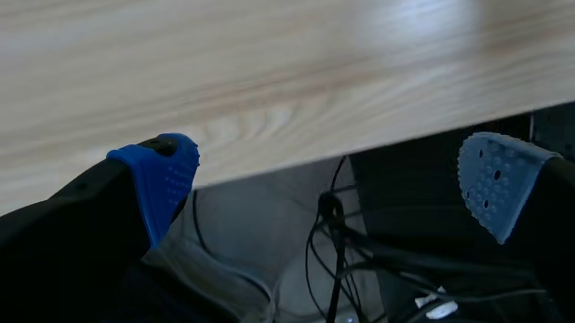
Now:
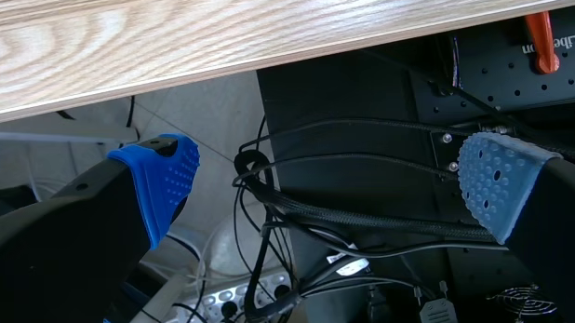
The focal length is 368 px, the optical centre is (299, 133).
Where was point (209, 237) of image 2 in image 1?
[279, 278]
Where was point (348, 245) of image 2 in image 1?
[437, 288]
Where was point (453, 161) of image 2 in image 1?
hidden
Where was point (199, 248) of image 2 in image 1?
[270, 288]
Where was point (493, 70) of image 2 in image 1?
[569, 120]
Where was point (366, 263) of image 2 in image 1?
[455, 307]
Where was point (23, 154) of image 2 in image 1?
hidden
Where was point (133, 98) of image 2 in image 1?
hidden
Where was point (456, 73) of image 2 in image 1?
[532, 124]
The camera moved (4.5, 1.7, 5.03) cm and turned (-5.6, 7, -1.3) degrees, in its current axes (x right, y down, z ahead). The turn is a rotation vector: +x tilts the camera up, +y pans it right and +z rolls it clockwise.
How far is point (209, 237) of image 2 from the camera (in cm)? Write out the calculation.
Match in image 1: (279, 278)
Lens distortion: small
Without the rotation = (279, 278) rotated by (5.6, -7, 1.3) degrees = (232, 239)
Parallax in x = 232 - 209 = 23 px
Pixels from centre = 232 - 299 = -67 px
Depth = (focal length * move right - pixels from centre * move ahead) / parallax = (368 * 4.5 - (-67) * 5.03) / 23 = (1656 - (-337.01)) / 23 = 1993.01 / 23 = 86.7 cm
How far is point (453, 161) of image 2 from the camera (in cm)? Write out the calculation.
Match in image 1: hidden, so can't triangulate
Depth by eye ≈ 37.3 cm
